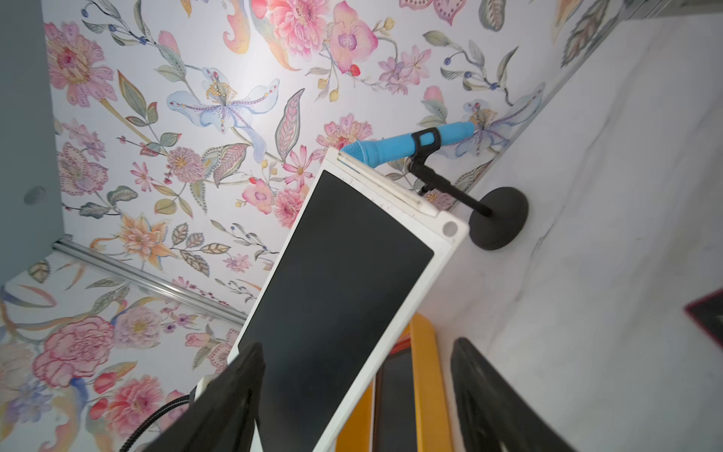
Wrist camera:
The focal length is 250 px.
fingertip move to the blue microphone at pixel 411,142: right 8.8 centimetres, up 0.8 centimetres, forward 34.4 centimetres
fingertips to the tablet at pixel 340,281 along approach axis: 7.9 centimetres
side offset the tablet at pixel 340,281: left 1.1 centimetres
